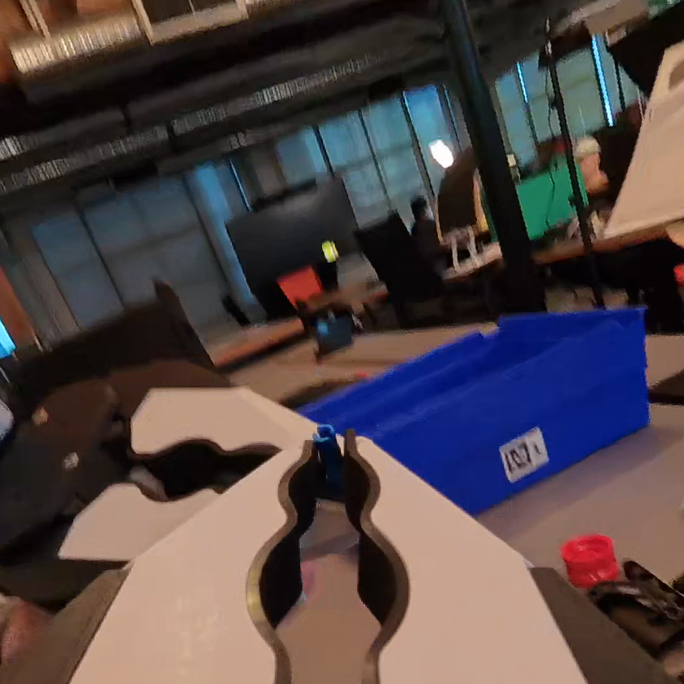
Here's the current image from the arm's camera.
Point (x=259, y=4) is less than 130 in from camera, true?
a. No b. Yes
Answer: a. No
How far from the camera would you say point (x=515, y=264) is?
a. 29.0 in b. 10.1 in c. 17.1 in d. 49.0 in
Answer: d. 49.0 in
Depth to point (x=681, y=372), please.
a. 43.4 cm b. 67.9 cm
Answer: b. 67.9 cm
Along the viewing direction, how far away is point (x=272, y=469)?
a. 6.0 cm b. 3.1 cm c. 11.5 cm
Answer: c. 11.5 cm
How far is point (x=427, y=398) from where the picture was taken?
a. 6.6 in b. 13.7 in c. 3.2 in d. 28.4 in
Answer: d. 28.4 in
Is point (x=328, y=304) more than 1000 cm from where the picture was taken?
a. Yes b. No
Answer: b. No
